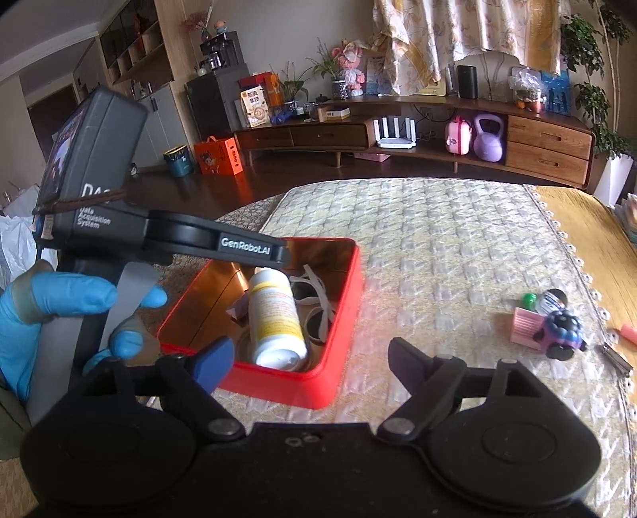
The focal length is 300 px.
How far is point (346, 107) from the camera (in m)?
1.72
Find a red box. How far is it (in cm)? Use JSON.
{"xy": [198, 319], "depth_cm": 34.5}
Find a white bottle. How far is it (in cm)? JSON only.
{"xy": [279, 346], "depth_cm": 22.6}
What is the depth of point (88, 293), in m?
0.11
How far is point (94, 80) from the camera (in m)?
2.82
